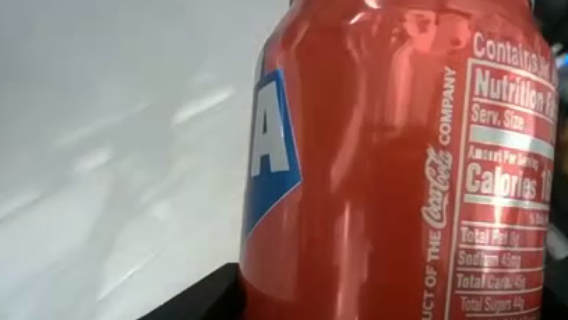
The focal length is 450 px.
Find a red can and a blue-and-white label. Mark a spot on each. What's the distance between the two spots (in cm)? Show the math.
Red can: at (408, 95), depth ≈ 7.4 cm
Blue-and-white label: at (274, 169), depth ≈ 8.4 cm
Gap across the image ≈ 2.6 cm
Depth gap = 8.4 - 7.4 = 1.0 cm
Straight-line distance = sqrt(gap across the image^2 + depth gap^2) = sqrt(2.6^2 + 1.0^2) = 2.8 cm
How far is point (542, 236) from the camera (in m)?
0.084
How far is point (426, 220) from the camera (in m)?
0.073
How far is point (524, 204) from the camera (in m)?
0.079
